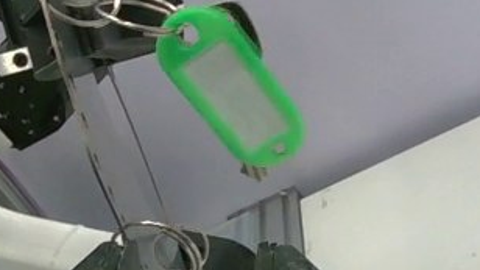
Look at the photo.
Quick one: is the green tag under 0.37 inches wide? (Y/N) N
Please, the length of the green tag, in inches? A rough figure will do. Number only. 2
